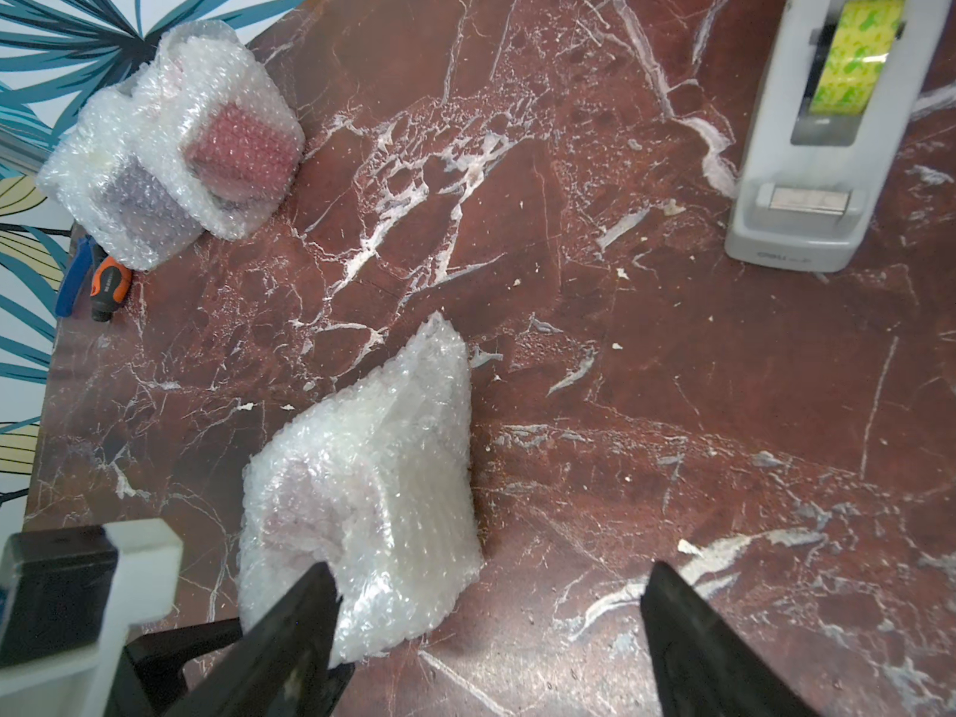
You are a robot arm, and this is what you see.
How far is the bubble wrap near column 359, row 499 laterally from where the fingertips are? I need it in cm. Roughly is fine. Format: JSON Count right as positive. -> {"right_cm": -6}
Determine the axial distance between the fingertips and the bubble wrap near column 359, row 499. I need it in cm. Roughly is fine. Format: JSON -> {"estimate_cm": 8}
